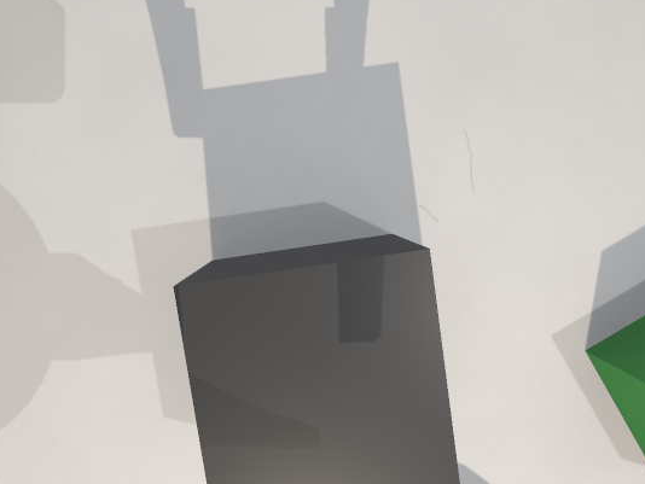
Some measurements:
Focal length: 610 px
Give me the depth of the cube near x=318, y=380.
13.1 cm
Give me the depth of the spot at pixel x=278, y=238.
18.4 cm
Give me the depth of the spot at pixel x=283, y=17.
18.0 cm
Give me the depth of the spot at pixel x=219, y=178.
18.2 cm
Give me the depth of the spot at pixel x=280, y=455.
13.2 cm
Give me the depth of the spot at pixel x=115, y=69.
17.9 cm
